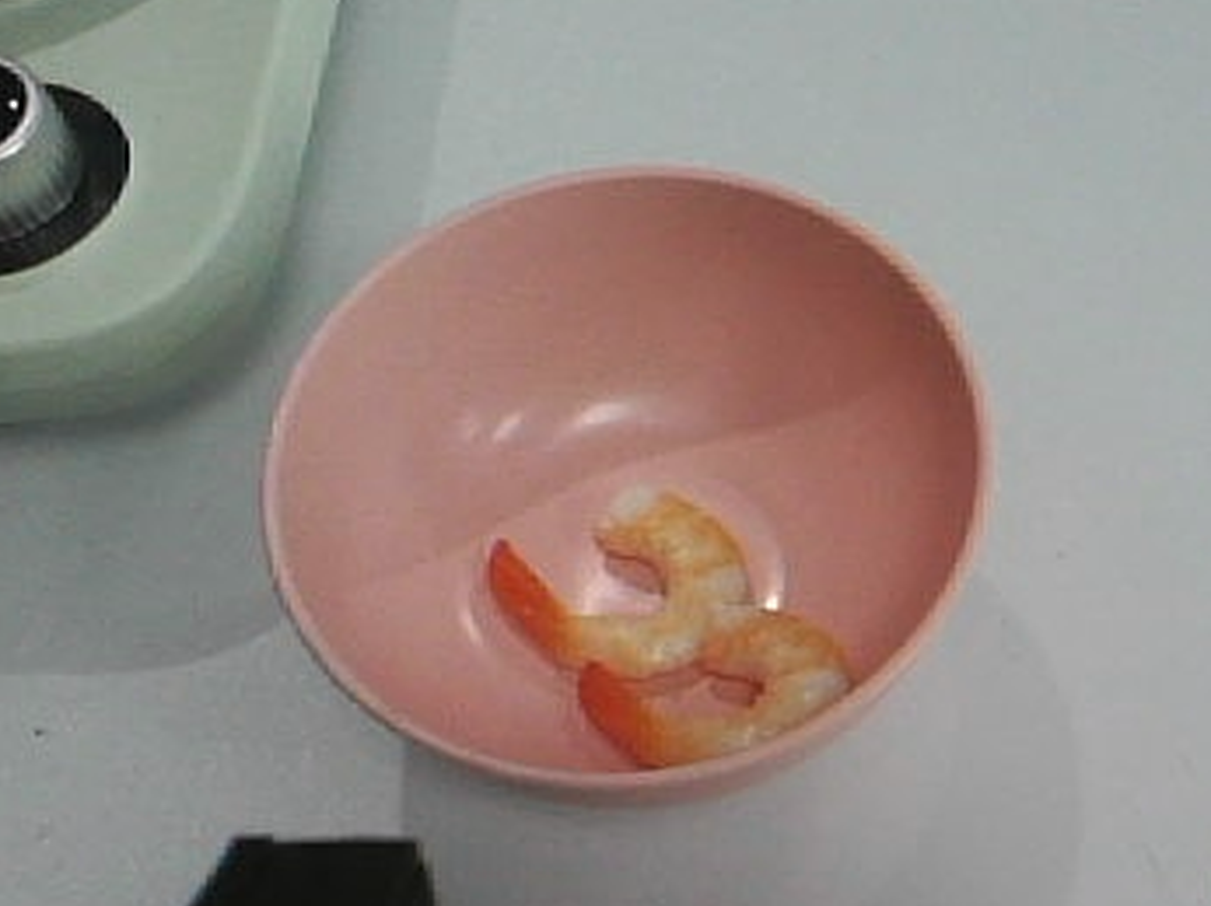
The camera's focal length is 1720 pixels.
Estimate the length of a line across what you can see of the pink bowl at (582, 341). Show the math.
True span ≈ 13.0 cm
Edges: (309, 345), (942, 609)
Apparent span = √((942 - 309)² + (609 - 345)²) = 686 px
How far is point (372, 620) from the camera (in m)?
0.329
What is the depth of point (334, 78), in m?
0.446
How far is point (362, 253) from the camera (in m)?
0.419
